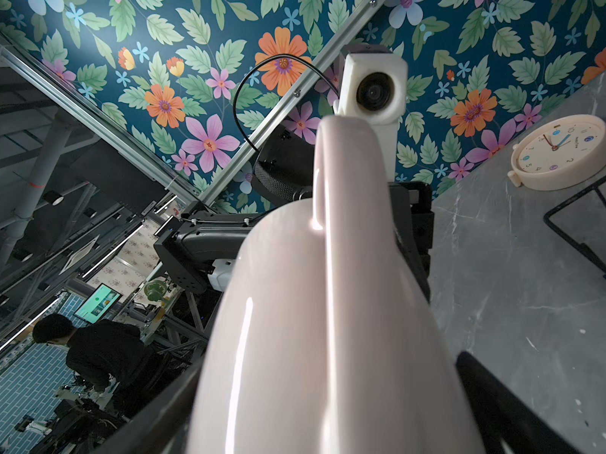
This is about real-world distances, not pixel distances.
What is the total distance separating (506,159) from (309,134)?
0.434 m

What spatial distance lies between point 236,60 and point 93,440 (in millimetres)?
1077

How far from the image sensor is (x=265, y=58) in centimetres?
55.1

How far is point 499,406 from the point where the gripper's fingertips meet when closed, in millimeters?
52

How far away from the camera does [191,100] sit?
0.619 meters

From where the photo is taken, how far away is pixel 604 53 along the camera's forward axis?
1.449 ft

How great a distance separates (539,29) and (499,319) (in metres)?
0.553

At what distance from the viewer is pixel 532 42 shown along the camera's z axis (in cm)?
45.7

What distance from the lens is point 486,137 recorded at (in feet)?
1.838

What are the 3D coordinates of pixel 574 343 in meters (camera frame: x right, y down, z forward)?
(0.301, 0.123, 0.248)

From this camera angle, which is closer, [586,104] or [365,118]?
[365,118]

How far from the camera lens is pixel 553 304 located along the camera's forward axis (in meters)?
0.282

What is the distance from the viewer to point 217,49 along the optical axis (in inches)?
21.96

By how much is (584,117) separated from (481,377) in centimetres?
51.9

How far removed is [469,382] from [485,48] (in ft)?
2.148

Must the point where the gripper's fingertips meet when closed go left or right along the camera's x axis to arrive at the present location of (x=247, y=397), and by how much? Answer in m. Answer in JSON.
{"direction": "left", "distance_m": 0.024}

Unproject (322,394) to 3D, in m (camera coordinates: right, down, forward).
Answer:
(0.005, 0.034, 0.057)

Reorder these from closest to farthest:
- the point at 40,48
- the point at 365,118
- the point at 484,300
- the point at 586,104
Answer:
1. the point at 365,118
2. the point at 484,300
3. the point at 586,104
4. the point at 40,48

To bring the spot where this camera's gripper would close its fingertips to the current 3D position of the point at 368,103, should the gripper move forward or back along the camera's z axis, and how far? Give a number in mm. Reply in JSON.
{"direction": "forward", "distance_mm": 48}

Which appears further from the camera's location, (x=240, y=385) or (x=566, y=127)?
(x=566, y=127)

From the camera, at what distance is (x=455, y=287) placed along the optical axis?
405 millimetres

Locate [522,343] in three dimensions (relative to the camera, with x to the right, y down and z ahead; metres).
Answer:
(0.273, 0.137, 0.287)

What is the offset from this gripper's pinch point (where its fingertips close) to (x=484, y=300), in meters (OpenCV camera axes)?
(0.262, 0.057, 0.259)

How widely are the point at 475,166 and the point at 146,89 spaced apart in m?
0.807

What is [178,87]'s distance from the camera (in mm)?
608

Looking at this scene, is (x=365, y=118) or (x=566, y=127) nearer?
(x=365, y=118)

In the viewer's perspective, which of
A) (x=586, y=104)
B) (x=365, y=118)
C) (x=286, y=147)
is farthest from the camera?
(x=586, y=104)
